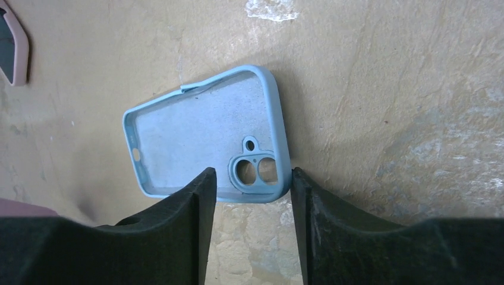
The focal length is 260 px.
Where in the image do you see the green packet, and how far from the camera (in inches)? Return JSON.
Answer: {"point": null, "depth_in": null}
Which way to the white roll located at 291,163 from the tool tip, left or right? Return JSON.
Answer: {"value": null}
